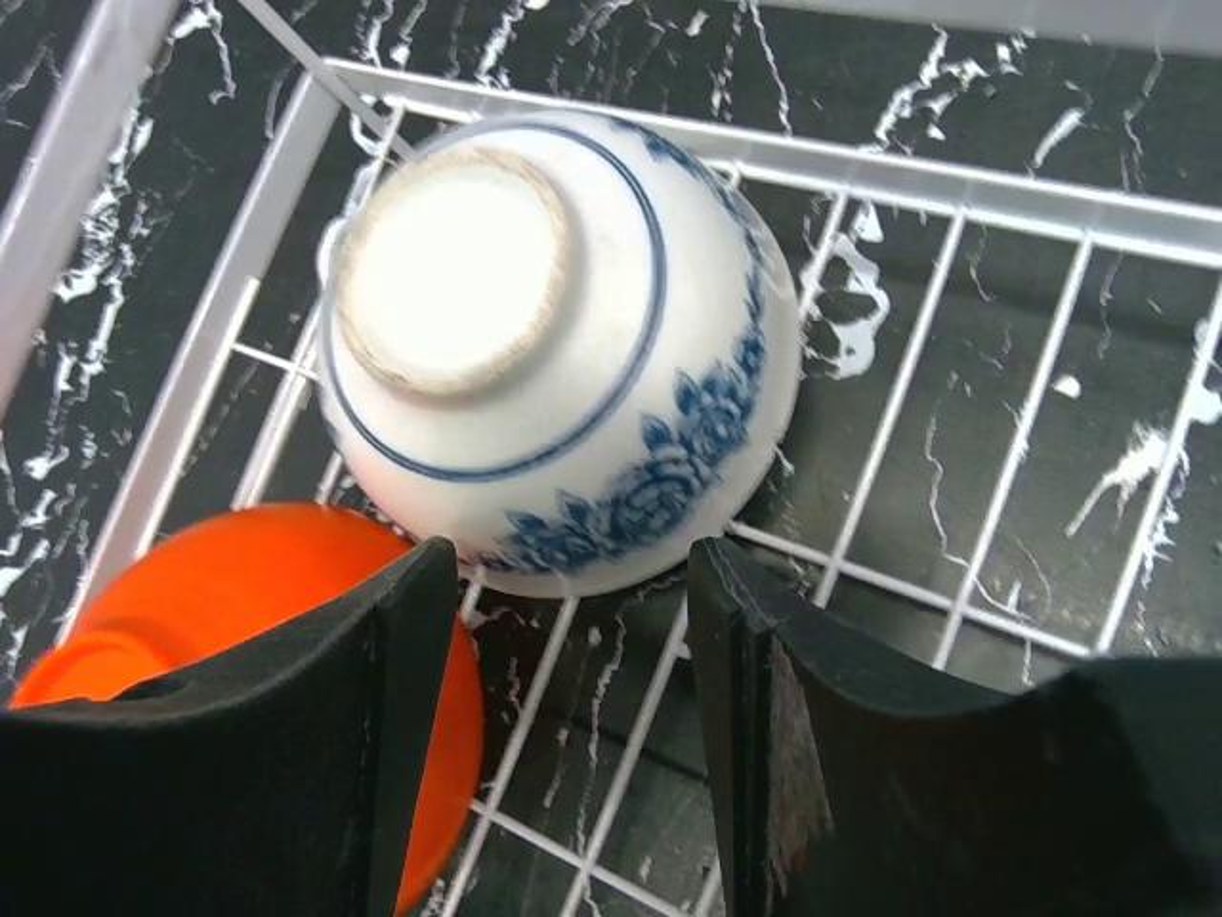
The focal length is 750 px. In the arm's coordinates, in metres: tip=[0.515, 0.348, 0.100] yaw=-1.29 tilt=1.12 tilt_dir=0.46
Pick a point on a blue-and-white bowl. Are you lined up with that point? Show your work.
Blue-and-white bowl: pixel (554, 344)
Spot straight below the gripper: (577, 551)
Error right in the image ≈ 0.005 m, after correcting for the viewing angle (in raw pixels, the point is left of the landing spot)
Error up in the image ≈ 0.034 m
Image right, in the arm's axes = (cos(yaw), sin(yaw)) = (cos(-1.29), sin(-1.29)) = (0.277, -0.961)
Image up, in the arm's axes = (-sin(yaw), cos(yaw)) = (0.961, 0.277)
Move = error right × image right + error up × image up = 0.005 × (0.277, -0.961) + 0.034 × (0.961, 0.277) = (0.034, 0.005) m
Goal = tip + move = (0.515, 0.348) + (0.034, 0.005) = (0.549, 0.353) m
Distance to move = √(0.034² + 0.005²) = 0.034 m
Lined up (within 0.02 m)? 0.034 ≥ 0.02, so no
